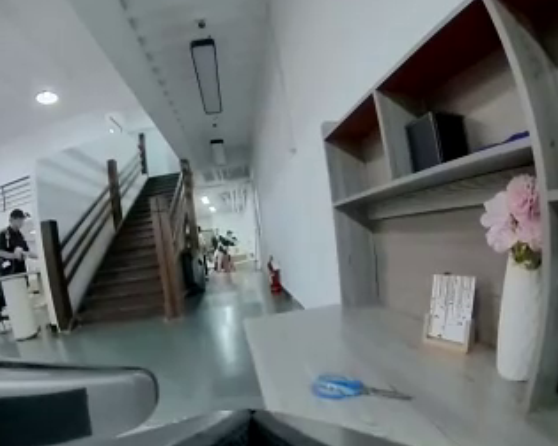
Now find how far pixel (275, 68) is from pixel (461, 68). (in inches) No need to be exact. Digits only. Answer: 77
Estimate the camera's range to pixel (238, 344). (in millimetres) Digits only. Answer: 1721
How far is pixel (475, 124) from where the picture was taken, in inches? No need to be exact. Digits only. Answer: 18
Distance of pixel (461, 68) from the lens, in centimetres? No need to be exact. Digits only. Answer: 45
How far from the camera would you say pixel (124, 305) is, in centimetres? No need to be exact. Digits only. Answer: 269
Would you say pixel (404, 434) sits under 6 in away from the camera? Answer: no
